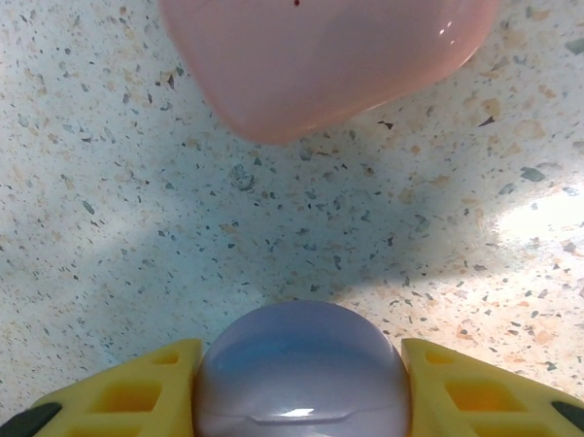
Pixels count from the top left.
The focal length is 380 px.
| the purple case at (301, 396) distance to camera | 2.8 in. |
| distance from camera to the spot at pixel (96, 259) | 5.8 in. |
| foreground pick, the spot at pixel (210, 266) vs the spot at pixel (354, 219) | The spot at pixel (354, 219). |
